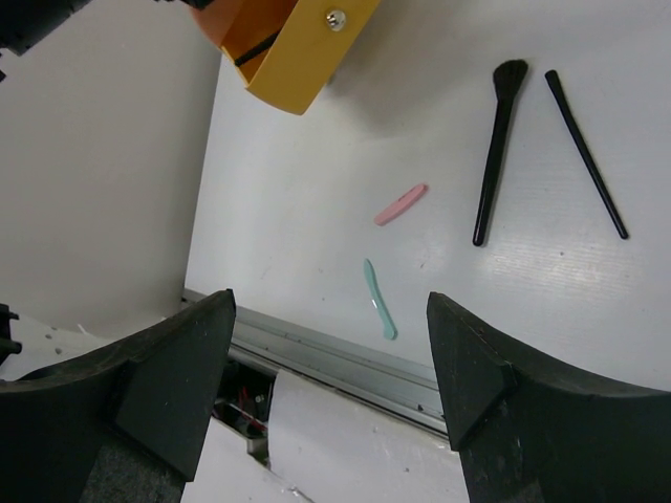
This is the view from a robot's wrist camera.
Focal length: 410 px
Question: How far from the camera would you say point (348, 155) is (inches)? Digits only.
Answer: 22.3

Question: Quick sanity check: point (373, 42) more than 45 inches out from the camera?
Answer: No.

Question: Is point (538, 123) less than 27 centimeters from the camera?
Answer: No.

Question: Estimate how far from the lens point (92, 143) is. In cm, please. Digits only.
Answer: 75.9

